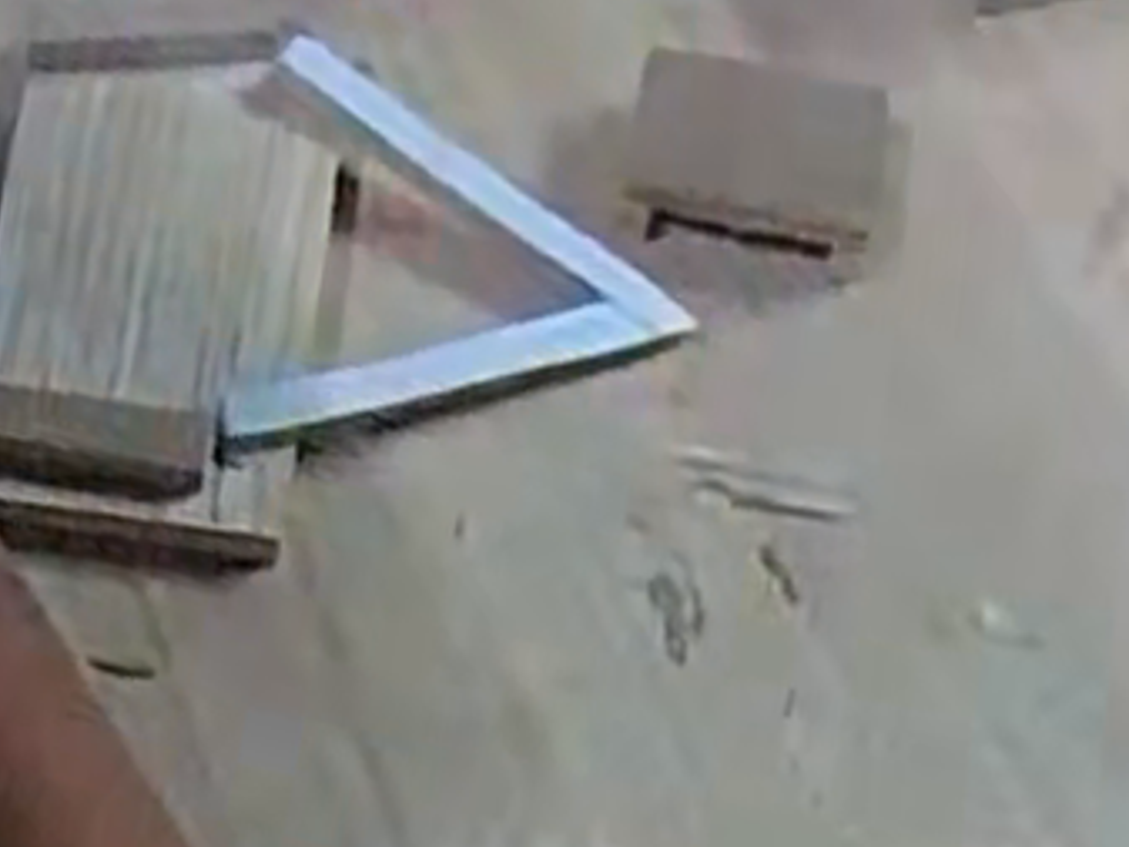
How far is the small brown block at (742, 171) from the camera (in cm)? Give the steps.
Edge pixels: (625, 136), (898, 178)
Actual span ≈ 6.9 cm
Span in the image = √((898 − 625)² + (178 − 136)²) = 276 px
Focal length ≈ 2240 px
Distance from the camera = focal length × actual span / span in the image = 2240 × 6.9 / 276 = 56.0 cm
